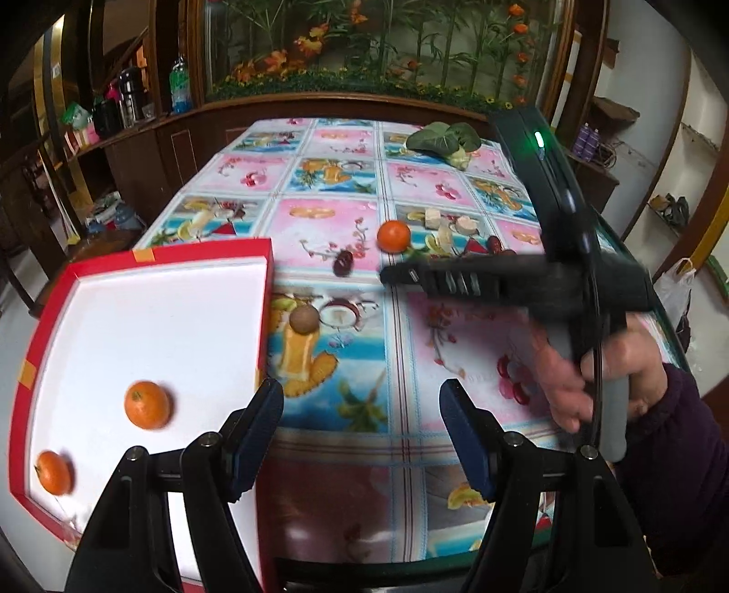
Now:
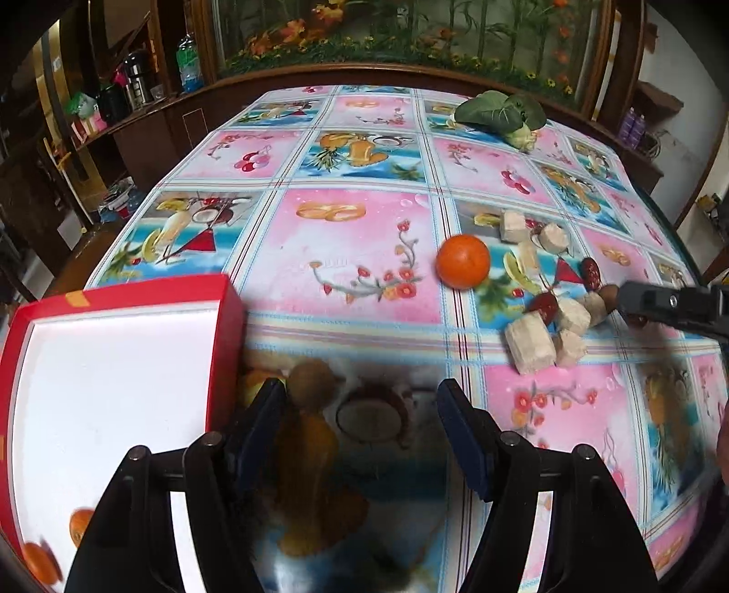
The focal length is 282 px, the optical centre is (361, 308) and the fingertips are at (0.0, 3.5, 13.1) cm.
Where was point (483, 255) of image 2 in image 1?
[405, 231]
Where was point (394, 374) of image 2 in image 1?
[351, 294]
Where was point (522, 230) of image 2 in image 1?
[437, 219]
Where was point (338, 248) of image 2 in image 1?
[317, 233]
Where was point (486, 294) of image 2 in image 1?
[411, 256]
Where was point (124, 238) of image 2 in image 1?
[160, 225]
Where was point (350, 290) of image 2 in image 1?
[325, 254]
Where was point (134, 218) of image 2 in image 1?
[166, 213]
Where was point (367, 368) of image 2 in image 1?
[335, 291]
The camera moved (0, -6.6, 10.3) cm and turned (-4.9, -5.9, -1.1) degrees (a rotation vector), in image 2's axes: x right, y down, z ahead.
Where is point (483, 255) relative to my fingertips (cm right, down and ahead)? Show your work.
Match in image 1: (405, 231)
Lens distortion: small
With the camera's turn undone = (405, 231) rotated by (4.9, 5.9, 1.1) degrees = (439, 204)
Parallax in y = 204 - 255 = -51 px
Pixels from centre = 204 - 308 = -104 px
Depth = (focal length * move down - pixels from centre * move ahead) / parallax = (282 * (-6.6) - (-104) * 10.3) / (-51) = (-1861.2 - (-1071.2)) / (-51) = -790 / (-51) = 15.5 cm
Right of the camera ≈ 7.3 cm
Down from the camera ≈ -3.2 cm
From the fingertips = (right, down, depth) - fingertips = (7.3, -3.2, 15.5) - (0.0, 3.5, 13.1) = (7.3, -6.7, 2.4) cm
Between the fingers? no
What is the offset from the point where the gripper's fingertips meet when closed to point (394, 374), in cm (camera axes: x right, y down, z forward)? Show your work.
Match in image 1: (351, 294)
Lens distortion: small
With the camera's turn undone = (351, 294) rotated by (4.9, 5.9, 1.1) degrees = (381, 270)
Parallax in y = 270 - 374 = -104 px
Pixels from centre = 270 - 308 = -38 px
Depth = (focal length * move down - pixels from centre * move ahead) / parallax = (282 * (-6.6) - (-38) * 10.3) / (-104) = (-1861.2 - (-391.4)) / (-104) = -1469.8 / (-104) = 14.1 cm
Right of the camera = (x - centre x) * depth / focal length = (394 - 361) * 14.1 / 282 = 1.7 cm
Down from the camera = (y - centre y) * depth / focal length = (374 - 308) * 14.1 / 282 = 3.3 cm
From the fingertips = (right, down, depth) - fingertips = (1.7, 3.3, 14.1) - (0.0, 3.5, 13.1) = (1.7, -0.2, 1.0) cm
Between the fingers? maybe
